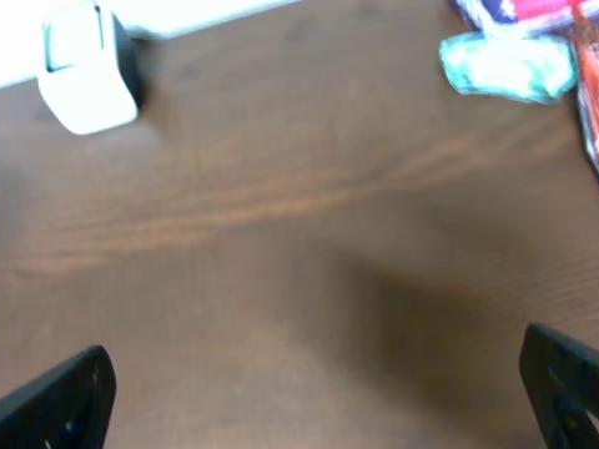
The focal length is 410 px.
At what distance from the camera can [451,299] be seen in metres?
0.274

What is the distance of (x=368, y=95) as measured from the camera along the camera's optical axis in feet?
1.313

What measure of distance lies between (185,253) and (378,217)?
16.4 cm

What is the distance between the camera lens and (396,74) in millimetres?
407

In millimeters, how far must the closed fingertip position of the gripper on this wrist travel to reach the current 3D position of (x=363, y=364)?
184

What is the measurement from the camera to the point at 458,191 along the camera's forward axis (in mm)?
318

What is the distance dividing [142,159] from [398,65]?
283 mm

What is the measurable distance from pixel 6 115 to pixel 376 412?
0.581 metres

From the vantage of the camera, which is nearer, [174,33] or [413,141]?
[413,141]

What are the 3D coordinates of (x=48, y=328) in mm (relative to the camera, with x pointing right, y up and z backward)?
(-208, -86, -335)

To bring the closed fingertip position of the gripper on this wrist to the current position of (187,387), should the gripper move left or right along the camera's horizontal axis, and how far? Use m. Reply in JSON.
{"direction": "left", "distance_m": 0.079}

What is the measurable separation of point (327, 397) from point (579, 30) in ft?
1.113

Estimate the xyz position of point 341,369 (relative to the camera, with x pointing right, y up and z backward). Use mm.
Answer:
(28, -96, -266)

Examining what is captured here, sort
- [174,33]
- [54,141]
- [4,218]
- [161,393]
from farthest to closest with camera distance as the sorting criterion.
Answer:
[174,33], [54,141], [4,218], [161,393]

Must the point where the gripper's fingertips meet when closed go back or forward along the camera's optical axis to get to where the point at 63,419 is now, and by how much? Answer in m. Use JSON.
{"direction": "back", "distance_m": 0.018}

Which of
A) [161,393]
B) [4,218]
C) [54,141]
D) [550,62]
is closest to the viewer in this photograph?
[161,393]

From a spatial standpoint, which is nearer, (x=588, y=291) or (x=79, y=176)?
(x=588, y=291)

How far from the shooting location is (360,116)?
1.268 feet

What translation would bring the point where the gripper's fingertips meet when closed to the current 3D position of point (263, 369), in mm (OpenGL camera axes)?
(-25, -65, -183)

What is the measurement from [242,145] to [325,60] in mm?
140

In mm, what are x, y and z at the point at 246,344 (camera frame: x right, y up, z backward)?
(-38, -86, -290)

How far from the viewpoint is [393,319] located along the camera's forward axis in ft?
0.904

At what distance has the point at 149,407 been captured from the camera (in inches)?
11.06

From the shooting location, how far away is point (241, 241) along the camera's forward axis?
13.36 inches

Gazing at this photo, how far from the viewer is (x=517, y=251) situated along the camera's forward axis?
28.2 centimetres

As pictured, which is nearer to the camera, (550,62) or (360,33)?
(550,62)

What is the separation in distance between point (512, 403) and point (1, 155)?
57.6cm
